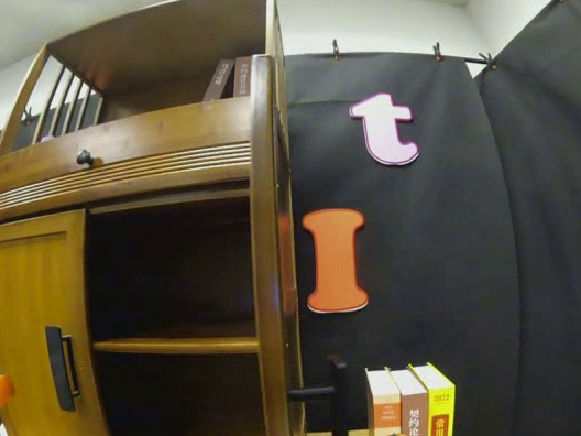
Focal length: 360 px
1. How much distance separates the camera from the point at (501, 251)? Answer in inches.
35.8 in
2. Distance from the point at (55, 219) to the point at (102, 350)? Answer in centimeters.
25.3 cm
